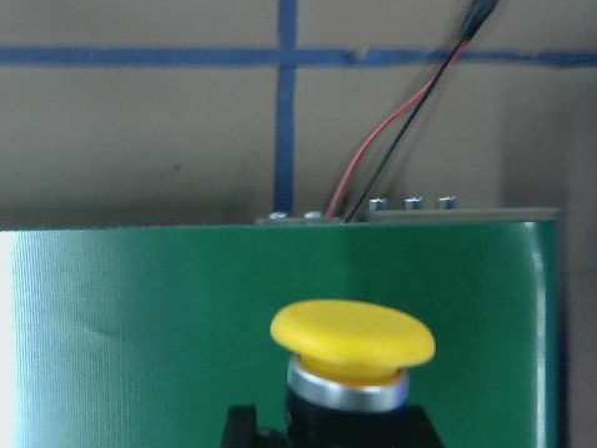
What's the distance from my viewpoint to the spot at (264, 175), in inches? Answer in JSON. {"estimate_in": 11.9}
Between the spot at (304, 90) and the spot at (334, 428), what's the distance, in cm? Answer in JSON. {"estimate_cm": 20.5}
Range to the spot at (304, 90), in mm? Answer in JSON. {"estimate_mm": 303}
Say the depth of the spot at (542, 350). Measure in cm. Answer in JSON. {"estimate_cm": 23.7}
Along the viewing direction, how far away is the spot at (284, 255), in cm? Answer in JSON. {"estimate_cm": 23.0}
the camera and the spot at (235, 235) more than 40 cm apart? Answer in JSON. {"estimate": false}
